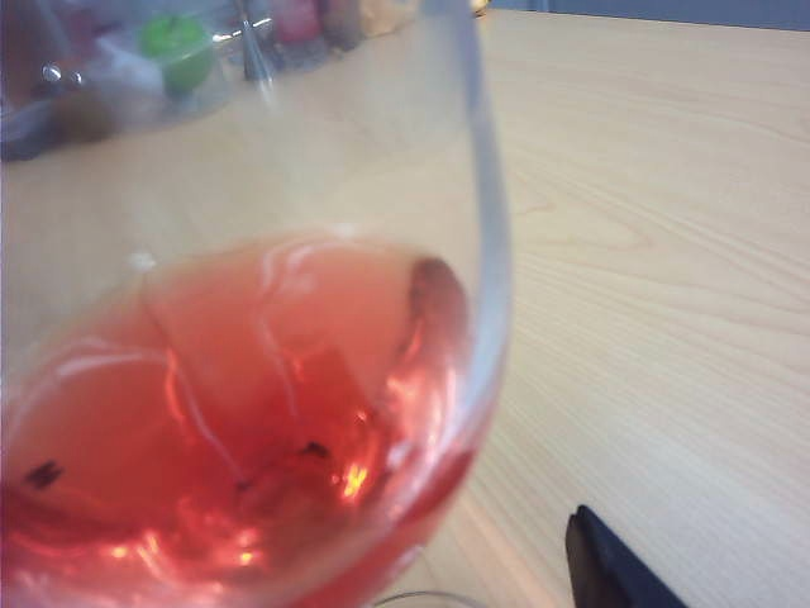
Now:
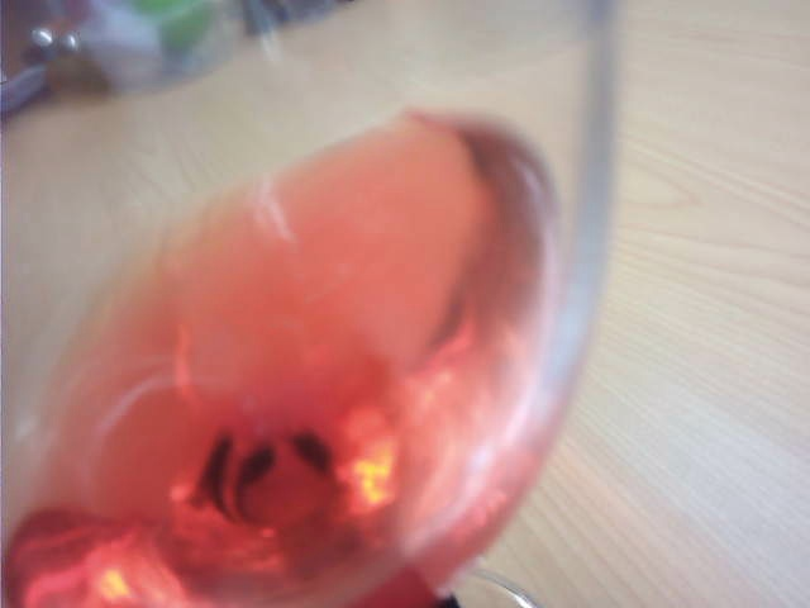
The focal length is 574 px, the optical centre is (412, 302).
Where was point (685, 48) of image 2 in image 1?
[651, 106]
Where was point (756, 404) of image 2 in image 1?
[688, 425]
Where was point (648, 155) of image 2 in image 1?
[610, 202]
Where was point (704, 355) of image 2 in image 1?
[646, 381]
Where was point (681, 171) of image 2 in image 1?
[639, 217]
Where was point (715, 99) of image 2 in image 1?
[674, 153]
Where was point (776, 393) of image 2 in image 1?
[706, 415]
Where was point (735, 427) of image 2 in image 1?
[668, 444]
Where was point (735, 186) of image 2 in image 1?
[686, 232]
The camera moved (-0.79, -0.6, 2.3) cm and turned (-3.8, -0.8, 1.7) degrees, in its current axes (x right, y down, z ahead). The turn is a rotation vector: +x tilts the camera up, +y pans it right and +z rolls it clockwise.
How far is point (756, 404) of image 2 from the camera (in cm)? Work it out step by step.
Same point in image 1: (688, 425)
Lens distortion: small
Without the rotation = (688, 425) rotated by (3.8, 0.8, -1.7) degrees = (698, 378)
Disparity in x = 698 - 756 = -58 px
Pixels from centre = 698 - 412 = 286 px
Depth = (focal length * move right - pixels from centre * move ahead) / disparity = (574 * (-0.79) - 286 * 2.3) / (-58) = (-453.46 - 657.8) / (-58) = -1111.26 / (-58) = 19.2 cm
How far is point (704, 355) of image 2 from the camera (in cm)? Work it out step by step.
Same point in image 1: (646, 381)
Lens distortion: small
Without the rotation = (646, 381) rotated by (3.8, 0.8, -1.7) degrees = (656, 336)
Disparity in x = 656 - 704 = -48 px
Pixels from centre = 656 - 412 = 244 px
Depth = (focal length * move right - pixels from centre * move ahead) / disparity = (574 * (-0.79) - 244 * 2.3) / (-48) = (-453.46 - 561.2) / (-48) = -1014.66 / (-48) = 21.1 cm
